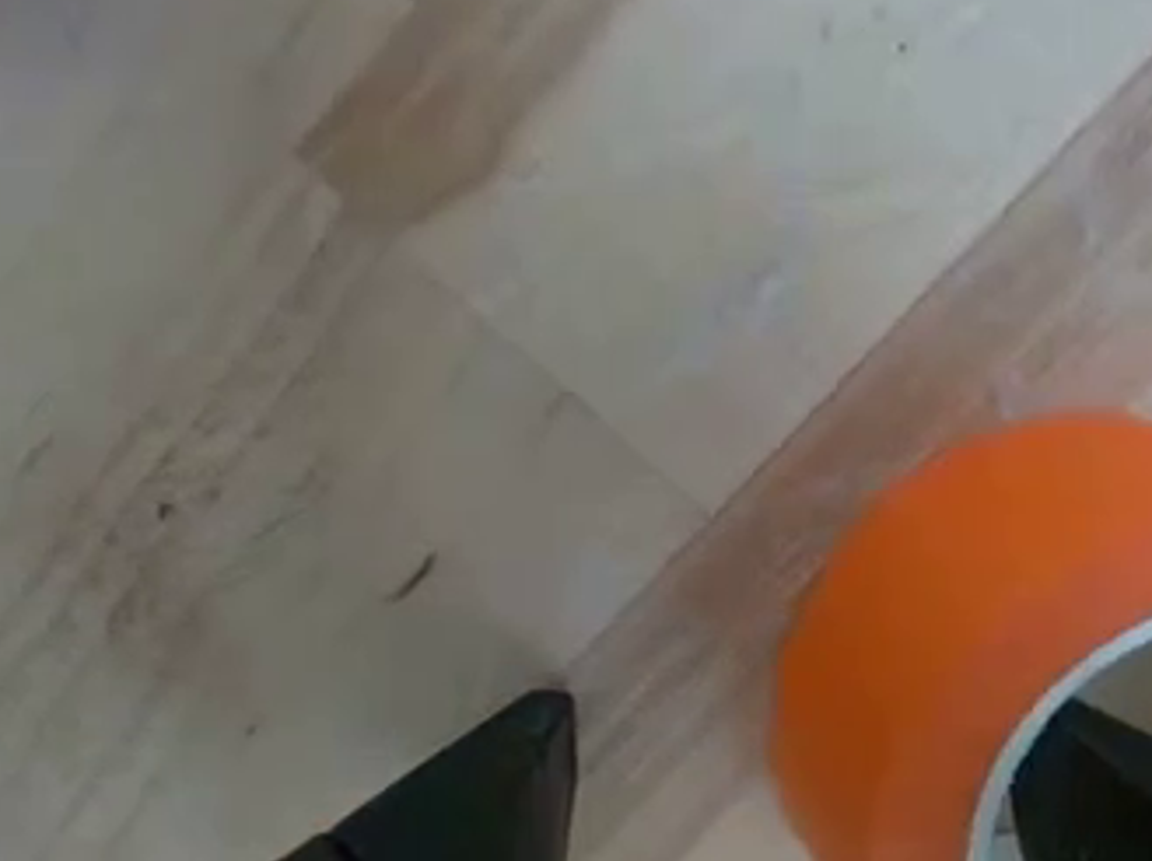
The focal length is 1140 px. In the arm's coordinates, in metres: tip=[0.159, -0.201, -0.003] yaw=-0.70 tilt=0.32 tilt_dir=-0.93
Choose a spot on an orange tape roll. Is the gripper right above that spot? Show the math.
Orange tape roll: pixel (905, 677)
Where the gripper would land: (779, 727)
Error right in the picture: about 0.005 m
Error up in the picture: about 0.013 m
Picture right, in the arm's axes = (cos(yaw), sin(yaw)) = (cos(-0.70), sin(-0.70)) = (0.765, -0.644)
Picture up, in the arm's axes = (-sin(yaw), cos(yaw)) = (0.644, 0.765)
Move = error right * picture right + error up * picture up = 0.005 * (0.765, -0.644) + 0.013 * (0.644, 0.765) = (0.012, 0.007) m
Goal = tip + move = (0.159, -0.201) + (0.012, 0.007) = (0.171, -0.194) m
Length of the move = sqrt(0.012^2 + 0.007^2) = 0.014 m
Lined up (within 0.02 m)? 0.014 < 0.02, so yes
